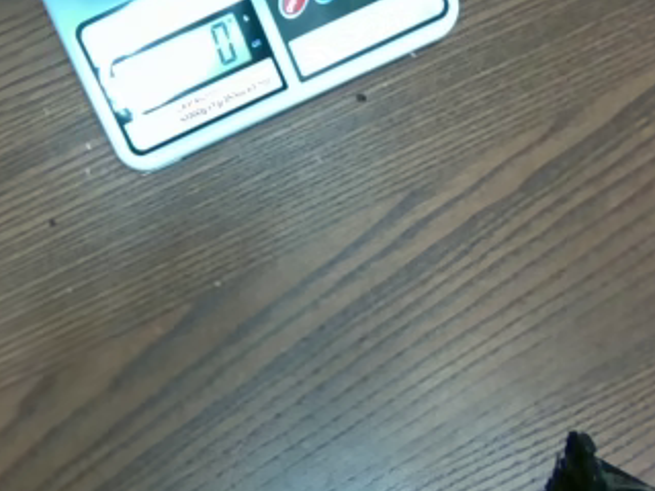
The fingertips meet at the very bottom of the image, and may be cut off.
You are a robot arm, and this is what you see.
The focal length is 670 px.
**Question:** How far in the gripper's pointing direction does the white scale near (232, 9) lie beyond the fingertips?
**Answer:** 0.204 metres

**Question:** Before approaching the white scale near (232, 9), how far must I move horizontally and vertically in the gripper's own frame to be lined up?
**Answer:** 0.003 metres to the left and 0.042 metres up

